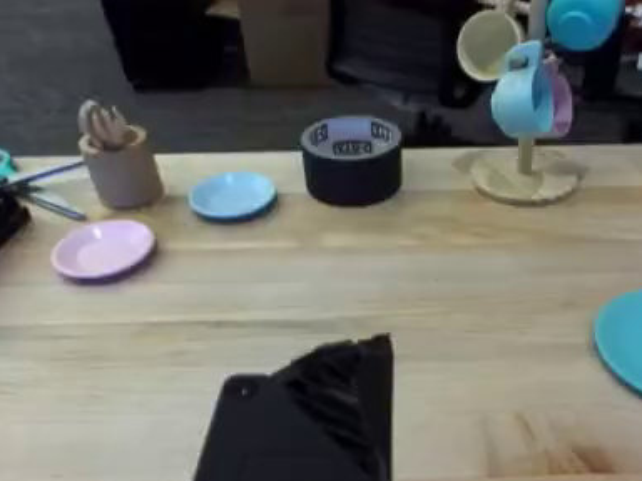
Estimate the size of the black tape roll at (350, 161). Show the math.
True span ≈ 9.0 cm
Edges: (303, 161), (402, 161)
Apparent span = 402 − 303 = 99 px
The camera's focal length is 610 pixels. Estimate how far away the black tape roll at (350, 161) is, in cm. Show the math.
Distance from the camera = focal length × true span ÷ apparent span = 610 × 9.0 ÷ 99 = 55.5 cm
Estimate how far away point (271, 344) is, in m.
0.43
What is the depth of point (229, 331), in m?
0.44
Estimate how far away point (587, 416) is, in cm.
37.4
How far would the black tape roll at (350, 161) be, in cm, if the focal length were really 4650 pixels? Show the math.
Distance from the camera = focal length × true span ÷ apparent span = 4650 × 9.0 ÷ 99 = 422.7 cm
